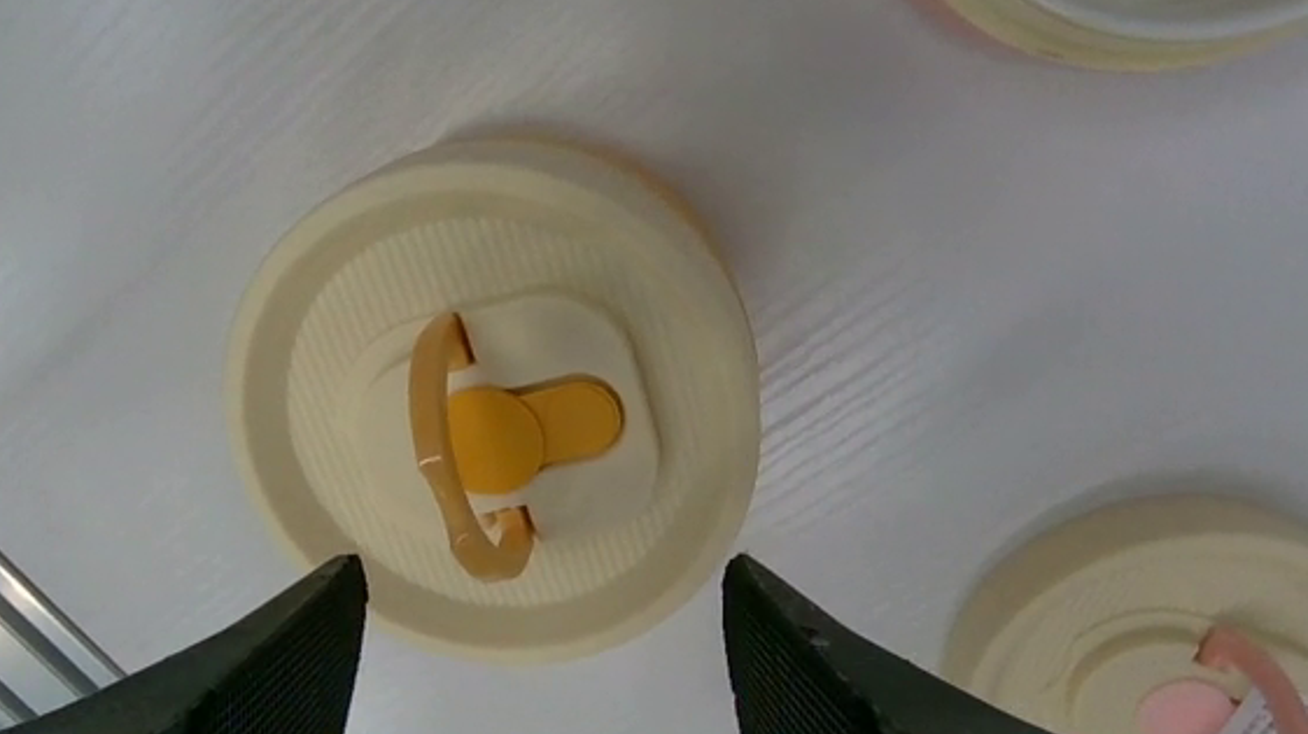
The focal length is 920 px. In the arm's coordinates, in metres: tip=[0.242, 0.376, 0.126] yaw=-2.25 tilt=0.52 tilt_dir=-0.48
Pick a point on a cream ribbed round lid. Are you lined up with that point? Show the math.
Cream ribbed round lid: pixel (532, 264)
Going straight down, the gripper lands at: (565, 458)
Offset right in the image: about -0.008 m
Offset up in the image: about 0.040 m
Image right, in the arm's axes = (cos(yaw), sin(yaw)) = (cos(-2.25), sin(-2.25)) = (-0.628, -0.778)
Image up, in the arm's axes = (-sin(yaw), cos(yaw)) = (0.778, -0.628)
Move = offset right * image right + offset up * image up = -0.008 * (-0.628, -0.778) + 0.040 * (0.778, -0.628) = (0.036, -0.019) m
New position = tip + move = (0.242, 0.376) + (0.036, -0.019) = (0.278, 0.357) m
Length of the move = sqrt(0.036^2 + (-0.019)^2) = 0.041 m
Lined up (within 0.02 m)? 0.041 >= 0.02, so no
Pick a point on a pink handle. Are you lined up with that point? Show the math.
Pink handle: pixel (1227, 648)
Going straight down, the gripper lands at: (565, 458)
Offset right in the image: about 0.174 m
Offset up in the image: about -0.064 m
Image right, in the arm's axes = (cos(yaw), sin(yaw)) = (cos(-2.25), sin(-2.25)) = (-0.628, -0.778)
Image up, in the arm's axes = (-sin(yaw), cos(yaw)) = (0.778, -0.628)
Move = offset right * image right + offset up * image up = 0.174 * (-0.628, -0.778) + (-0.064) * (0.778, -0.628) = (-0.159, -0.095) m
New position = tip + move = (0.242, 0.376) + (-0.159, -0.095) = (0.083, 0.281) m
Length of the move = sqrt((-0.159)^2 + (-0.095)^2) = 0.185 m
Lined up (within 0.02 m)? 0.185 >= 0.02, so no
